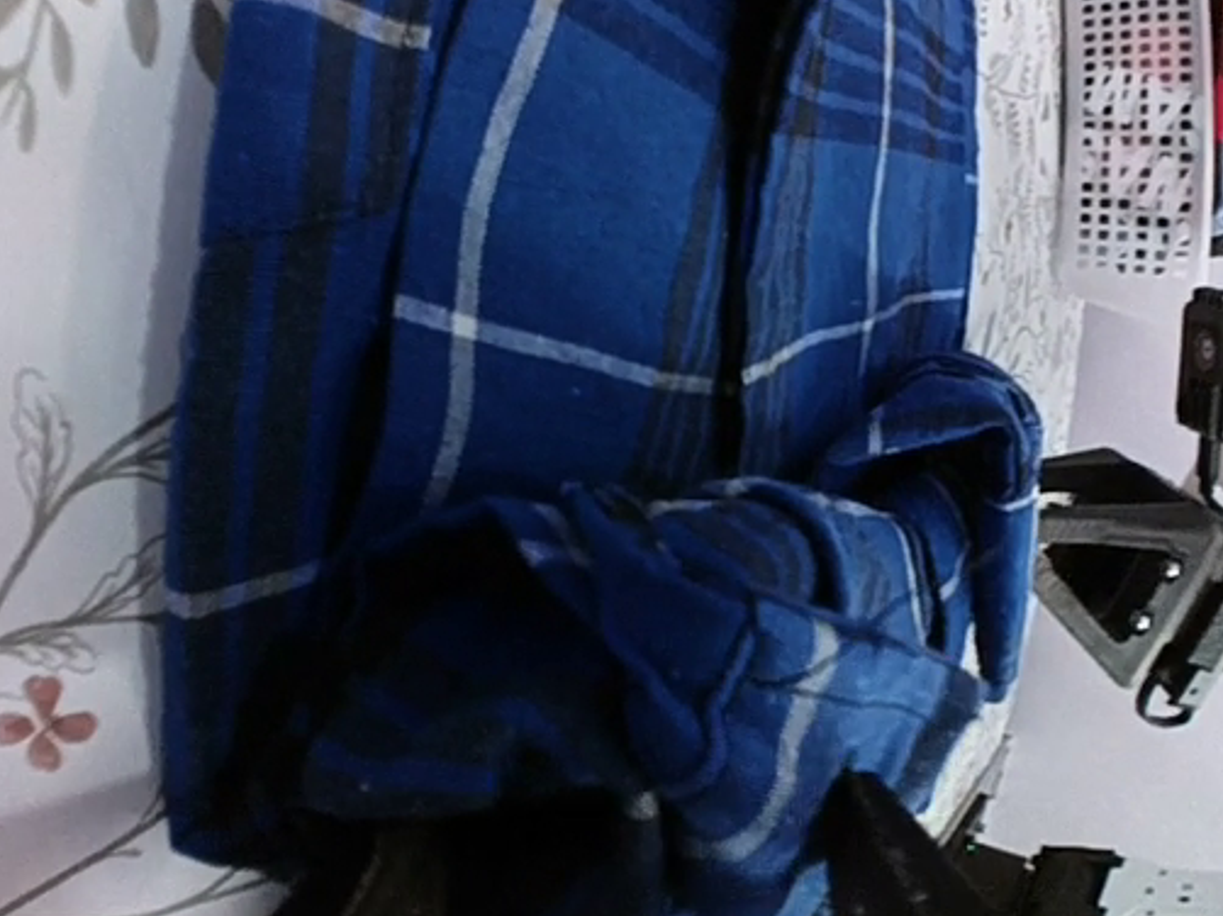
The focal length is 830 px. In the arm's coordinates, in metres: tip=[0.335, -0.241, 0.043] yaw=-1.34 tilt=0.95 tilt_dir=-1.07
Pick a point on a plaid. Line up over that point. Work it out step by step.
Plaid: at (590, 188)
Going straight down, the gripper lands at: (638, 811)
Gap right in the image ≈ 0.028 m, ignoring height (the point only appears left of the landing spot because of the viewpoint)
Gap up in the image ≈ 0.075 m
Image right, in the arm's axes = (cos(yaw), sin(yaw)) = (cos(-1.34), sin(-1.34)) = (0.229, -0.973)
Image up, in the arm's axes = (-sin(yaw), cos(yaw)) = (0.973, 0.229)
Move = gap right × image right + gap up × image up = 0.028 × (0.229, -0.973) + 0.075 × (0.973, 0.229) = (0.079, -0.010) m
New position = tip + move = (0.335, -0.241) + (0.079, -0.010) = (0.414, -0.251) m
Distance to move = √(0.079² + (-0.010)²) = 0.080 m
Lined up already (within 0.02 m)? 0.080 ≥ 0.02, so no
